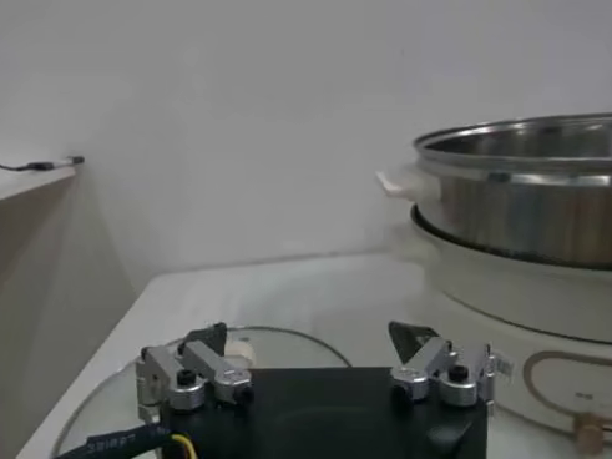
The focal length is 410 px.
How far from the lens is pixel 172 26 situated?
619 mm

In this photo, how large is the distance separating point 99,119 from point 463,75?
0.589 m

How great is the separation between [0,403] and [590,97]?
1232 mm

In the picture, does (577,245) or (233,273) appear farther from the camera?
(233,273)

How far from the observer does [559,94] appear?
2.200 ft

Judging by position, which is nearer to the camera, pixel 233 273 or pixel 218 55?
pixel 218 55

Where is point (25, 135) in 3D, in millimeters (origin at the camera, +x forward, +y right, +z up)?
(656, -466, 156)

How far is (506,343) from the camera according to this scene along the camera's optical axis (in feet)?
1.057

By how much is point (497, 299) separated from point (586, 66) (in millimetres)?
545

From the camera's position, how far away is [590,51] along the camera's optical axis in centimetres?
65.3

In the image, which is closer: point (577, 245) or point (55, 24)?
point (577, 245)

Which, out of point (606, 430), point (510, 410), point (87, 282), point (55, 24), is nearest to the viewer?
point (606, 430)

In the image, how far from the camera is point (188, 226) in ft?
2.332

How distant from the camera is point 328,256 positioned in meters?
0.733

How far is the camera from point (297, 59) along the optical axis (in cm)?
63.9

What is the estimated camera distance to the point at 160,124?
660mm

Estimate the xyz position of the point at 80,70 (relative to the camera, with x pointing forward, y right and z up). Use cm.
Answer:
(63.1, -35.8, 25.2)

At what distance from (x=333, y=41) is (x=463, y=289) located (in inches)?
17.86

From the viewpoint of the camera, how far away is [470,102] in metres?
0.668

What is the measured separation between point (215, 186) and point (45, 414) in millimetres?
612

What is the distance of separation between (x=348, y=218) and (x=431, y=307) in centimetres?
33.9

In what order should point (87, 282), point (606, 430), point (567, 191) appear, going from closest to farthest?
1. point (567, 191)
2. point (606, 430)
3. point (87, 282)

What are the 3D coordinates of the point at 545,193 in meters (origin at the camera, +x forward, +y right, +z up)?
(0.271, 0.155, 0.023)
